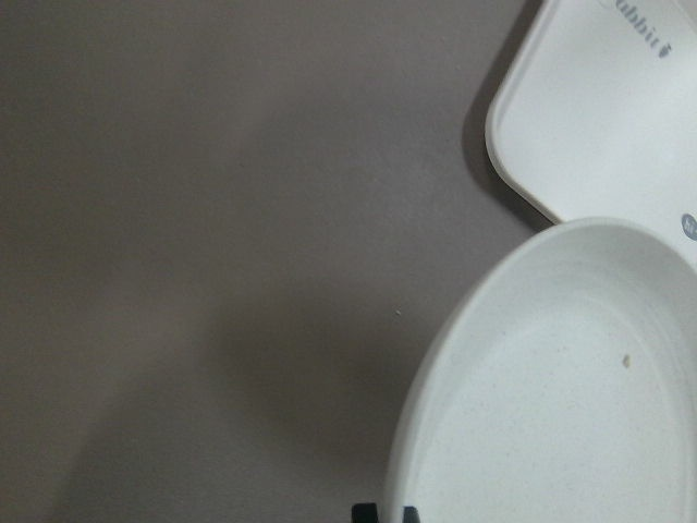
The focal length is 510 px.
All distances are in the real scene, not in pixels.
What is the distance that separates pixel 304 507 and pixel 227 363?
0.260ft

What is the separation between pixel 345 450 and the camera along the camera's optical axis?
249 millimetres

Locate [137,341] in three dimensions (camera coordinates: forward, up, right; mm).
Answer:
(209, -32, -87)

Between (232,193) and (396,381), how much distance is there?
12.6 cm

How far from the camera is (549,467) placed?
0.191 m

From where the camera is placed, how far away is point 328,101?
0.250m

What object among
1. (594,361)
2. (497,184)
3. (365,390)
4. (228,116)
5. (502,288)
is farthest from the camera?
(497,184)

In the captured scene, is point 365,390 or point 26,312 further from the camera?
point 365,390

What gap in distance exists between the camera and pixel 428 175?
275 millimetres

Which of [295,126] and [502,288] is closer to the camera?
[502,288]

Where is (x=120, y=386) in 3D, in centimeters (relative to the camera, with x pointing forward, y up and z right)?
(20.6, -5.0, -9.3)

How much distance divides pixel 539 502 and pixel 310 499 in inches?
4.16

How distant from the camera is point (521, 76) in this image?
302mm

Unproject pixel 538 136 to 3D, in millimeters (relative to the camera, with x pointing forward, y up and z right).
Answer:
(309, 78, 116)

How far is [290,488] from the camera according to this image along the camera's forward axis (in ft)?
0.775

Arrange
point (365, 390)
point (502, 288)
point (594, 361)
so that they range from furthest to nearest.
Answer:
point (365, 390) → point (594, 361) → point (502, 288)

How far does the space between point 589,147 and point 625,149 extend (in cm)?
3.6

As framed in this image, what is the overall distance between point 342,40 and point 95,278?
0.162 metres

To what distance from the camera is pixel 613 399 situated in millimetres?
206

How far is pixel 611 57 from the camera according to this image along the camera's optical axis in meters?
0.341

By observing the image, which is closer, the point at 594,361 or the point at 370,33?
the point at 594,361

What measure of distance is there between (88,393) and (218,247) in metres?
0.078

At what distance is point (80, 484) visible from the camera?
7.82 inches
